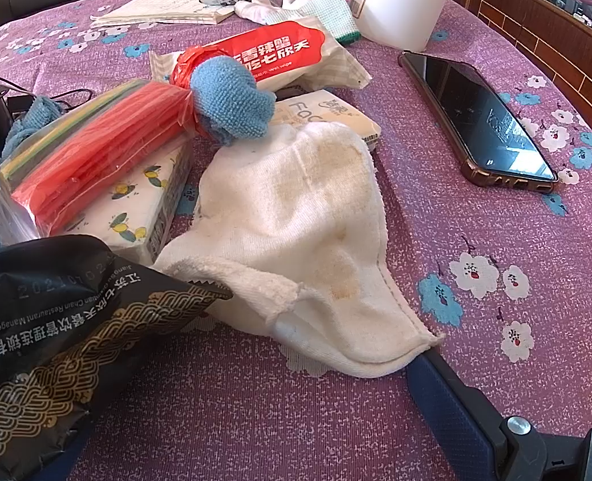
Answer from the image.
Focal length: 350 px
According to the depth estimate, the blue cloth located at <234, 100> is 13.0 cm from the camera.
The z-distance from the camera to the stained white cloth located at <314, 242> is 11.8 cm.
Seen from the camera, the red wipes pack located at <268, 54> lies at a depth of 18.0 cm.
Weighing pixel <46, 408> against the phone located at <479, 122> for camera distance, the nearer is pixel <46, 408>.
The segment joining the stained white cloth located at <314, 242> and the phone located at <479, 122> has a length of 17.0 cm.
